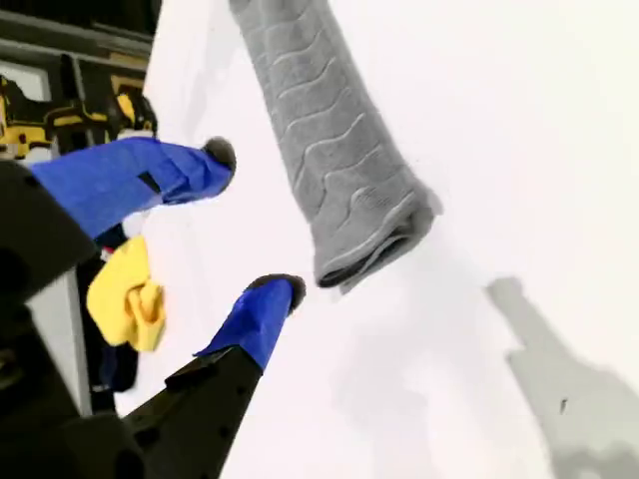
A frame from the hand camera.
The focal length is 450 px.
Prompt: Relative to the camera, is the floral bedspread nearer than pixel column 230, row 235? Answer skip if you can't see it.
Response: skip

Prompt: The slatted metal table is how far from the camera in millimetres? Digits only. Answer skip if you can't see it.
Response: skip

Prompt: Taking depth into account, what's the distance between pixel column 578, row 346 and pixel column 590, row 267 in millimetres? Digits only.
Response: 34

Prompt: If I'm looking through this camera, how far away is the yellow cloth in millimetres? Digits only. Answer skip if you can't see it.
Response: 836

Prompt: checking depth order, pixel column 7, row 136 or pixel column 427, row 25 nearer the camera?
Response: pixel column 427, row 25

